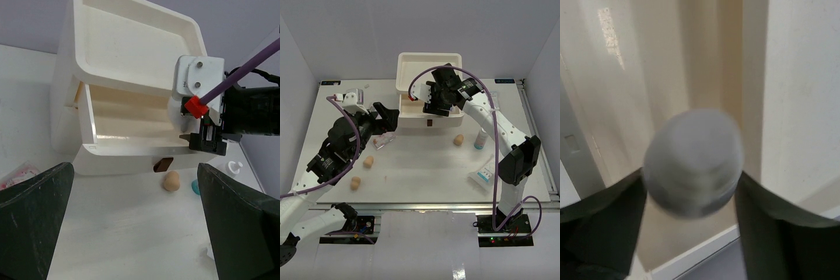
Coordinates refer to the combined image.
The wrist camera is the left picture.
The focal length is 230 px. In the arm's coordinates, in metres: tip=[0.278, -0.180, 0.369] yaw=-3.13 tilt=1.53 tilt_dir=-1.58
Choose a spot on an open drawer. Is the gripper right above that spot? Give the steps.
Open drawer: pixel (129, 156)
Going straight down, the gripper lands at: (48, 256)
Offset right in the picture ≈ 0.050 m
Offset up in the picture ≈ 0.095 m
Picture right, in the arm's axes = (cos(yaw), sin(yaw)) = (cos(-3.13), sin(-3.13)) = (-1.000, -0.012)
Picture up, in the arm's axes = (-sin(yaw), cos(yaw)) = (0.012, -1.000)
Move = offset right * picture right + offset up * picture up = 0.050 * (-1.000, -0.012) + 0.095 * (0.012, -1.000) = (-0.049, -0.096) m
Goal = tip + move = (0.278, -0.180) + (-0.049, -0.096) = (0.229, -0.276) m
Distance to move = sqrt((-0.049)^2 + (-0.096)^2) = 0.108 m
Lined up (within 0.02 m)? 0.108 >= 0.02, so no
